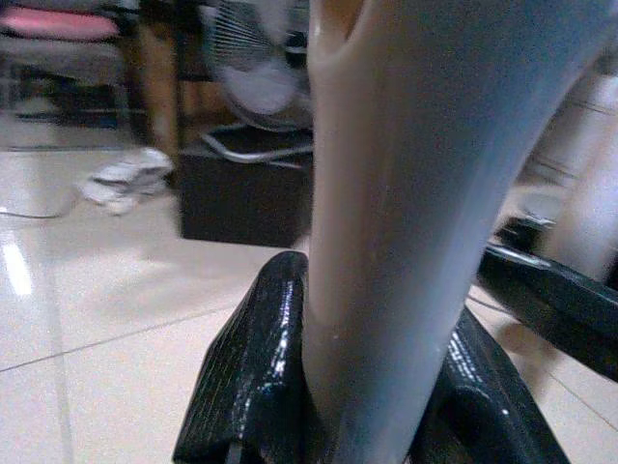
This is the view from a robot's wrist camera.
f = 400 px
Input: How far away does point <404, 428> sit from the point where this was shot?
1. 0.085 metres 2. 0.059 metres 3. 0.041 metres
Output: 2
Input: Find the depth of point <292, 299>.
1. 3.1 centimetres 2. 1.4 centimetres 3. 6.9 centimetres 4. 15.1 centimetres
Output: 3
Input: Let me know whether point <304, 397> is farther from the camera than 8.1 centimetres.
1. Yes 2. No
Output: 2
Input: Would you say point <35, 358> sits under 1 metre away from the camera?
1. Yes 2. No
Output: 1
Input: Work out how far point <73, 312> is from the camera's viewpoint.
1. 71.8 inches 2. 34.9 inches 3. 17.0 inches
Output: 2
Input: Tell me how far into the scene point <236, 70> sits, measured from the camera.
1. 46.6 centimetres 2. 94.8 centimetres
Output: 2
